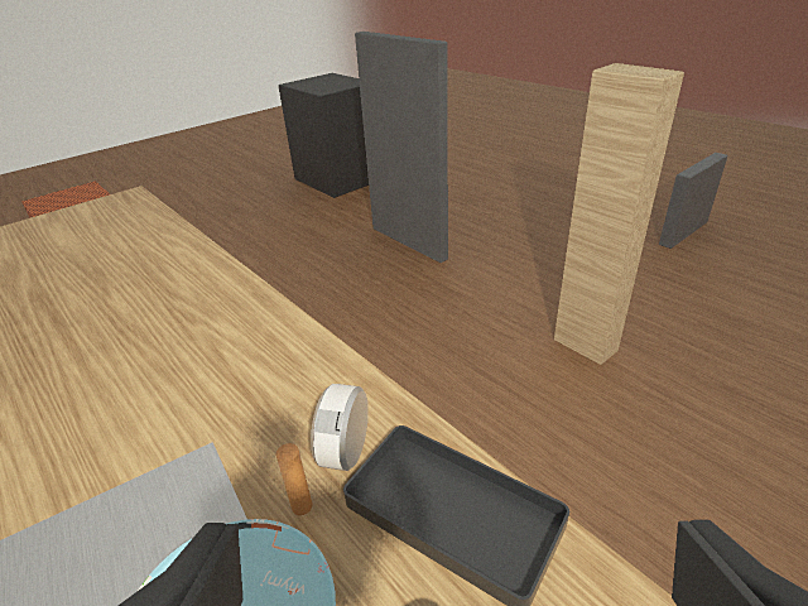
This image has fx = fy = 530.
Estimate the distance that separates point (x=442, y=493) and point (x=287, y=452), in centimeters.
~15.9 centimetres

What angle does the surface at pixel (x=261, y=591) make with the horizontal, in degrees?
~0 deg

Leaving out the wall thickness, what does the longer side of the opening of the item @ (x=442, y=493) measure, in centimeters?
~18.7 centimetres

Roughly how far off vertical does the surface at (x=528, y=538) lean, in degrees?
~90 deg

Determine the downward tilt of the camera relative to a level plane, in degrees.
~35 deg

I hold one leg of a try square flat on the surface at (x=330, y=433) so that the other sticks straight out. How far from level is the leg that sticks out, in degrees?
~39 deg

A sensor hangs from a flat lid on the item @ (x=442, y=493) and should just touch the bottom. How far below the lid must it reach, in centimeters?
~1.8 centimetres

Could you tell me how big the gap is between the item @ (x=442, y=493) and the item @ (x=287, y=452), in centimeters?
~3.3 centimetres

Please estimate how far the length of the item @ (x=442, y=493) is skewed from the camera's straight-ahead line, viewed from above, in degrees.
~54 deg

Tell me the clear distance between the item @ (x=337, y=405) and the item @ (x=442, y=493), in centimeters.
~0.8 centimetres

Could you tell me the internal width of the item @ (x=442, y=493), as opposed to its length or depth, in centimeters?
~9.6 centimetres

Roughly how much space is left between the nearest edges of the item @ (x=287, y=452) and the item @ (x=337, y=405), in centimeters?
~1.8 centimetres

